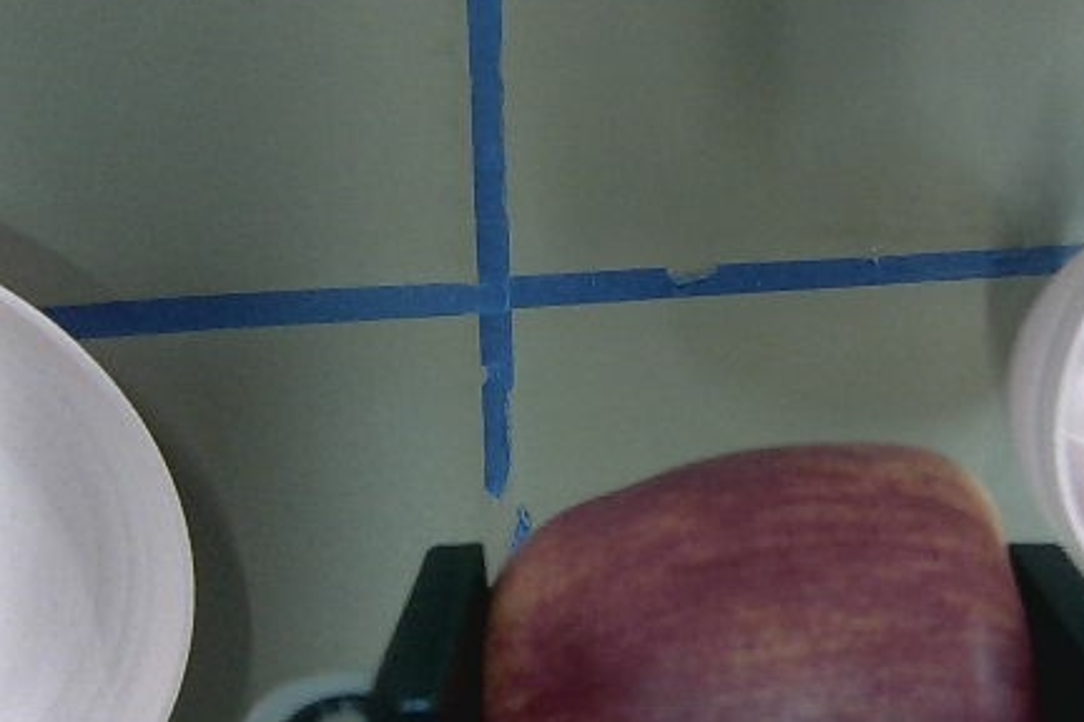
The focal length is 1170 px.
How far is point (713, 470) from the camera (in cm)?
15.6
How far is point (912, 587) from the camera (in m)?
0.14
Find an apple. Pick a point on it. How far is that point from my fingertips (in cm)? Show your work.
Where the fingertips would meet: at (744, 606), depth ≈ 15.9 cm
Apple: at (759, 690), depth ≈ 12.9 cm
Forward = object depth - fingertip depth = 12.9 - 15.9 = -3.0 cm
Right of the fingertips ≈ -0.1 cm
Down from the fingertips ≈ 0.2 cm
Distance = √(forward² + right² + down²) = √((-3.0)² + (-0.1)² + 0.2²) = 3.0 cm
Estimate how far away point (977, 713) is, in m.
0.13
